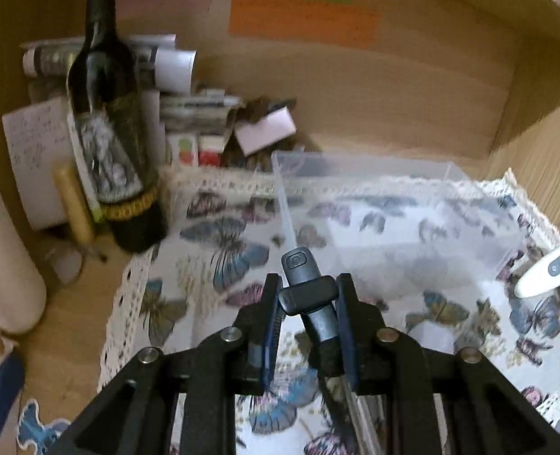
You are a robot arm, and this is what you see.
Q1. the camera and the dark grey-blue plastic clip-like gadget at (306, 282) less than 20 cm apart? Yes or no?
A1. yes

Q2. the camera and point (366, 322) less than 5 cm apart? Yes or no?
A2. no

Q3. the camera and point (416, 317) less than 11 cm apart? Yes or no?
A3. no

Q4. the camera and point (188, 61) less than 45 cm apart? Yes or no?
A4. yes

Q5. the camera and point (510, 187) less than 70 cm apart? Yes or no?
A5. yes

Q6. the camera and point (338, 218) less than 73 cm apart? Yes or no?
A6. yes

